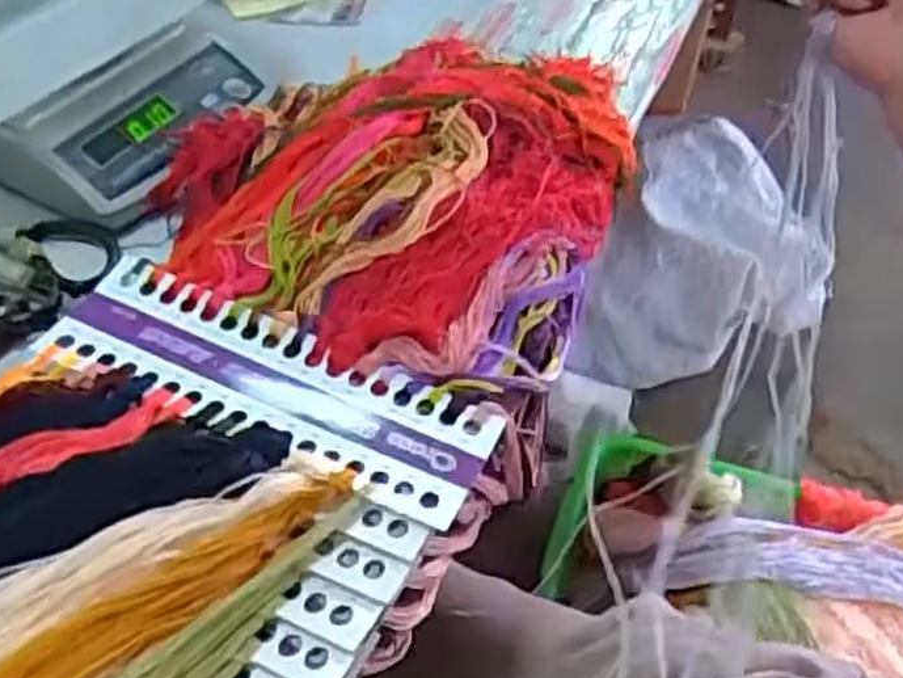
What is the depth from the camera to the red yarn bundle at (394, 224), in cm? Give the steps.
Opposite edges: (168, 272), (623, 114)
Real size parallel to the image plane: about 33.0 cm
Size in the image = sqrt((623 - 168)^2 + (272 - 114)^2) = 482 px
Focal length: about 980 px
Depth = focal length * real size / size in the image = 980 * 33.0 / 482 = 67.1 cm
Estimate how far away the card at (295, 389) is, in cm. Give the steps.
Opposite edges: (78, 300), (476, 484)
Real size parallel to the image plane: about 23.3 cm
Size in the image = sqrt((476 - 78)^2 + (484 - 300)^2) = 438 px
Depth = focal length * real size / size in the image = 980 * 23.3 / 438 = 52.1 cm
